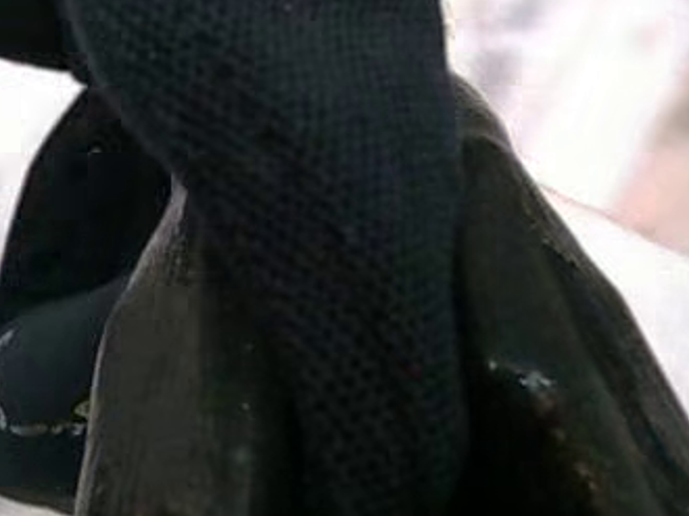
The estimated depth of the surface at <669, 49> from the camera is 37 in.
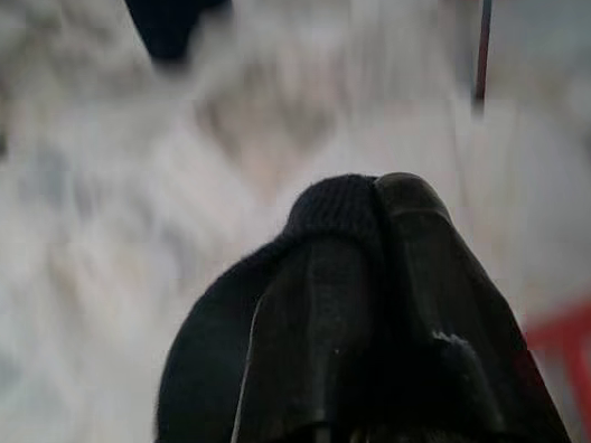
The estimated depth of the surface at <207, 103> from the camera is 39 in.
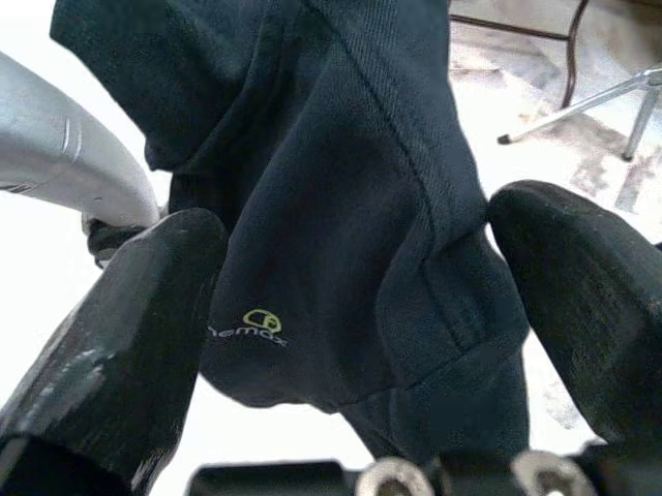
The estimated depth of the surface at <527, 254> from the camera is 3 in.
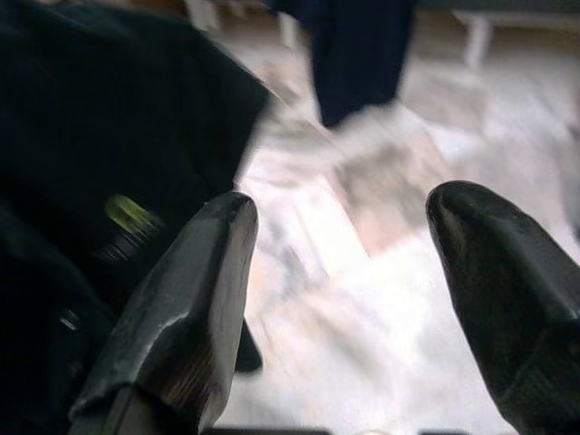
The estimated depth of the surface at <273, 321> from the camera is 31 in.
